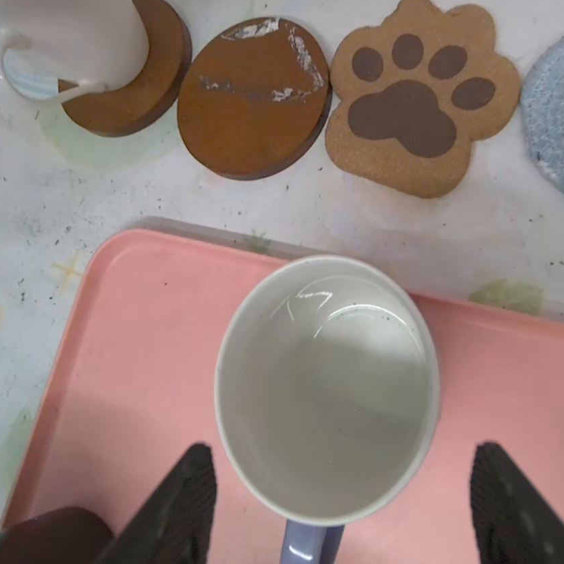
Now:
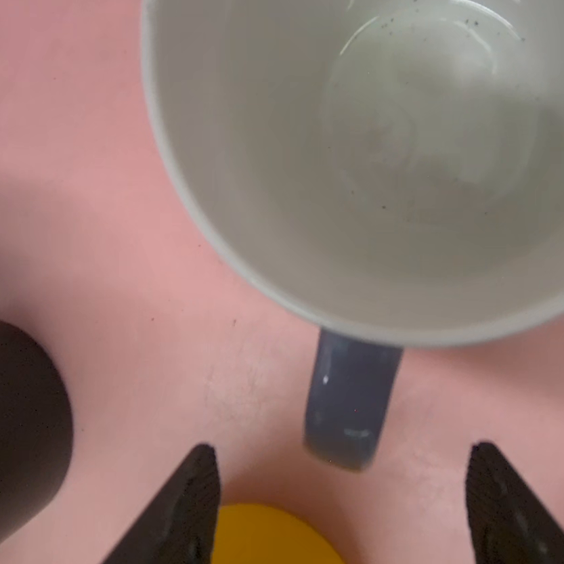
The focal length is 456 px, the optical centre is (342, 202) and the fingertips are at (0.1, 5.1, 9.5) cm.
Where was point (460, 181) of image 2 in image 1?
[383, 413]
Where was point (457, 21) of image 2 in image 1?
[371, 315]
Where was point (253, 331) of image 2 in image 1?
[257, 517]
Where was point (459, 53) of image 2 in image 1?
[371, 331]
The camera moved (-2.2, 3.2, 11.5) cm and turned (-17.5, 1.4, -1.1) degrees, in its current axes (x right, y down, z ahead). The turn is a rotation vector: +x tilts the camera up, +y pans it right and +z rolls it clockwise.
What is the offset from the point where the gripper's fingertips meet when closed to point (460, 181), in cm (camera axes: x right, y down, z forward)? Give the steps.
In image 1: (383, 413)
Lens distortion: small
Without the rotation = (383, 413) rotated by (17.5, -1.4, 1.1) degrees = (366, 261)
Parallax in x = 366 − 460 = -94 px
Pixels from centre = 366 − 342 = 24 px
Depth = (focal length × move right − pixels from centre × move ahead) / parallax = (456 × (-2.2) − 24 × 11.5) / (-94) = (-1003.2 − 276) / (-94) = -1279.2 / (-94) = 13.6 cm
Right of the camera = (x − centre x) × depth / focal length = (460 − 342) × 13.6 / 456 = 3.5 cm
Down from the camera = (y − centre y) × depth / focal length = (181 − 202) × 13.6 / 456 = -0.6 cm
Offset = (right, down, depth) − fingertips = (3.5, -0.6, 13.6) − (0.1, 5.1, 9.5) = (3.4, -5.7, 4.1) cm
Is that point where the fingertips would close? no
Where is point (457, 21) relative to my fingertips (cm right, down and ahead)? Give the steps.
In image 1: (371, 315)
Lens distortion: small, but non-square pixels can throw off triangulation
Depth by eye ≈ 13.7 cm
Right of the camera ≈ 3.5 cm
Down from the camera ≈ -5.1 cm
Offset = (right, down, depth) − fingertips = (3.5, -5.1, 13.7) − (0.1, 5.1, 9.5) = (3.4, -10.2, 4.2) cm
Is that point where the fingertips would close? no
